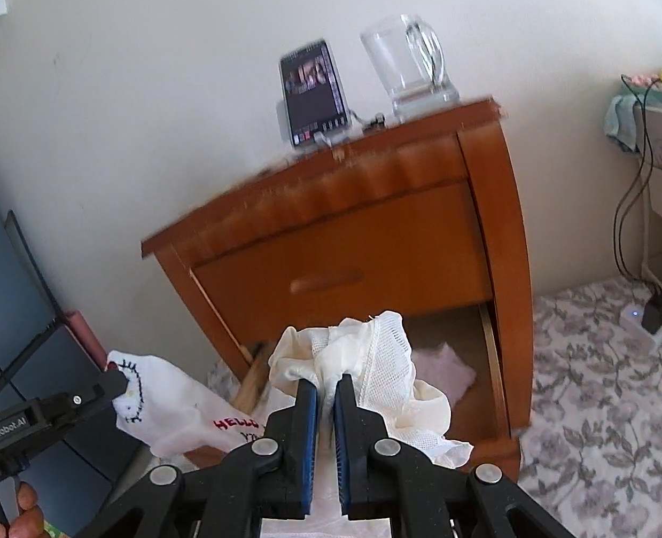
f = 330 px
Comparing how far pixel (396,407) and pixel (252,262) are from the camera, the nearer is pixel (396,407).
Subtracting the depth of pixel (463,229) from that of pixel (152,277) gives sixty-nine centimetres.
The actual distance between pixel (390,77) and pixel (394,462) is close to forty centimetres.
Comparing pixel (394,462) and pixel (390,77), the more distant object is pixel (390,77).
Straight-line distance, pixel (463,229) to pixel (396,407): twenty-five centimetres.
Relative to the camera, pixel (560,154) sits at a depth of fifty-five centimetres.
